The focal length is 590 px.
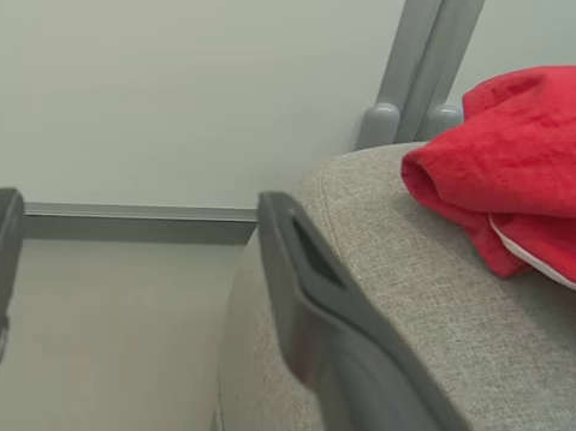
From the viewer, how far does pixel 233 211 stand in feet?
2.478

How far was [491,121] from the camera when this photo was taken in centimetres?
31.8

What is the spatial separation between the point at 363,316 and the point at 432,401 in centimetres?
1.4

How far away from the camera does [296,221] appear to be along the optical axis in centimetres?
10.1

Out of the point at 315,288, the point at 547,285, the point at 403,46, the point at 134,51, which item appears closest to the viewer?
the point at 315,288

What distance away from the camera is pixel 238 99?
0.656 metres

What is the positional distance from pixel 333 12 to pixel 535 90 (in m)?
0.335

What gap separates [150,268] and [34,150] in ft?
0.706

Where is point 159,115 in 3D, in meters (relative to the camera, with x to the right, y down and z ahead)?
(-0.140, -0.111, 0.648)

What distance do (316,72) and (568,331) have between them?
0.422 meters

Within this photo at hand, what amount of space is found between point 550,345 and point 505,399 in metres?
0.034

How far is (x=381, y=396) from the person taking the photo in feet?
0.247

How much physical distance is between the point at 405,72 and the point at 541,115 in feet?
1.286

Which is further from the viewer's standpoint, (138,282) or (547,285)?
(138,282)

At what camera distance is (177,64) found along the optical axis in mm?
613

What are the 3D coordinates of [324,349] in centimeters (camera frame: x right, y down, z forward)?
(0.4, 1.8, 8.5)

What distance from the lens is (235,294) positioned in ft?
1.520

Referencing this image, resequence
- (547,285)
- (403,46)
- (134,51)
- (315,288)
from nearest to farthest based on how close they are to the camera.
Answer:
(315,288)
(547,285)
(134,51)
(403,46)

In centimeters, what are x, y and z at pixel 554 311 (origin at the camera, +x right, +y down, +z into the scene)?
(11.3, 4.1, 30.3)

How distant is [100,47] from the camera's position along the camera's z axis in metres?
0.580

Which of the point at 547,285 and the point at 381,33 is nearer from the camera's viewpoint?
the point at 547,285

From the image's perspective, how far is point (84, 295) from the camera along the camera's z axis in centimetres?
69.2

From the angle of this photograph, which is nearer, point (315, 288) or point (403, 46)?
point (315, 288)
